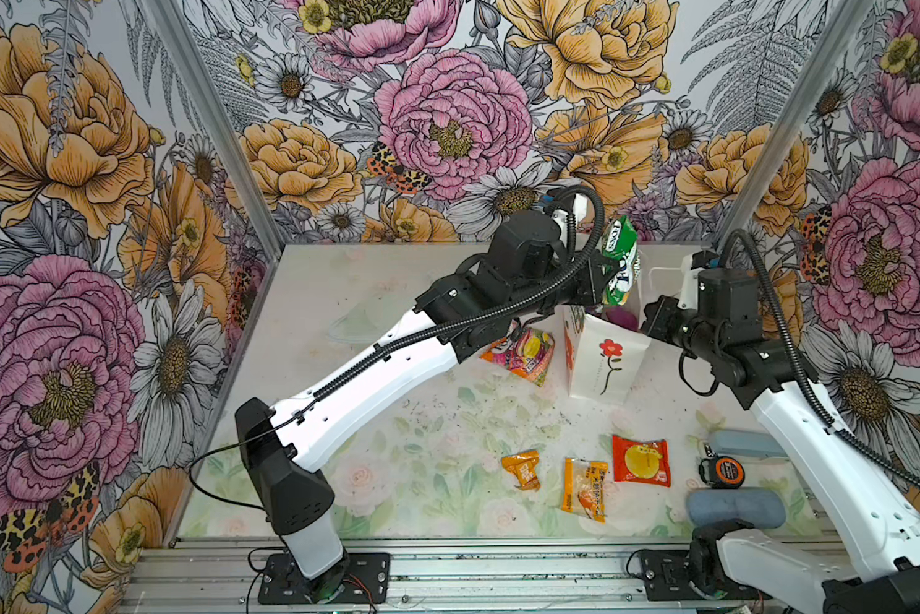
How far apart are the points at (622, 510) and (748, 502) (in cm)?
21.1
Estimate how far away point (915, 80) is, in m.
0.731
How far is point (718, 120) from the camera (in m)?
1.012
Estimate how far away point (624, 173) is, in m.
1.103
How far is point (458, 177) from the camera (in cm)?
110.3
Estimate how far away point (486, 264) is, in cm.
50.7
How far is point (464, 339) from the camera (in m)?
0.474
